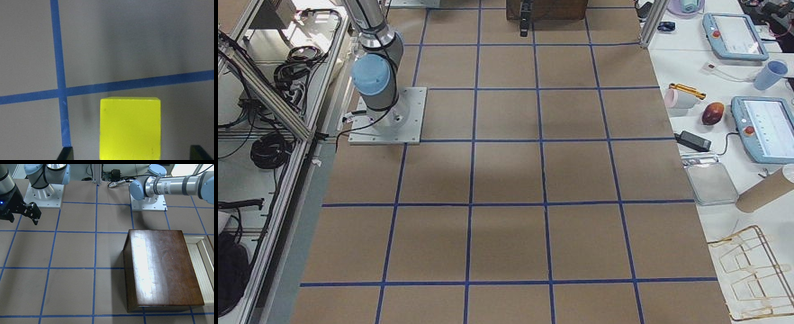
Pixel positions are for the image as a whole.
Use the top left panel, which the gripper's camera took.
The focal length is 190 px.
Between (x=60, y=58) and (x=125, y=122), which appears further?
(x=60, y=58)

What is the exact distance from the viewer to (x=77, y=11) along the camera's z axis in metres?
0.24

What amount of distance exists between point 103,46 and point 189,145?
0.490ft

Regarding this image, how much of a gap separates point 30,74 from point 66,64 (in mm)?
50

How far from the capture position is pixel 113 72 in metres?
0.23

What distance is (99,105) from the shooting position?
0.749 ft

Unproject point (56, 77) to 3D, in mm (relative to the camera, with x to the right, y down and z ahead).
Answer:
(-62, -3, 241)

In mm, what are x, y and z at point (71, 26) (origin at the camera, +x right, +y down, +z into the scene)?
(-42, -65, 237)

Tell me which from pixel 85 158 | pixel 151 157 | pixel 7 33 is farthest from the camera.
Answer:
pixel 7 33

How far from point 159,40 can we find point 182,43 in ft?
0.08

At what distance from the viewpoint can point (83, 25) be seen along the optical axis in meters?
0.23

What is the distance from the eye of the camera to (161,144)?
213 mm

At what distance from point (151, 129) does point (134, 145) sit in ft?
0.07

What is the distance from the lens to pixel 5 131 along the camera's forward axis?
25.5 centimetres

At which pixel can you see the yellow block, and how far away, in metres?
[130,129], 0.165 metres

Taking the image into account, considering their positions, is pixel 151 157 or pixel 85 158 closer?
pixel 151 157

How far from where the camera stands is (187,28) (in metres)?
0.21

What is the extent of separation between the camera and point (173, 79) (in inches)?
8.29
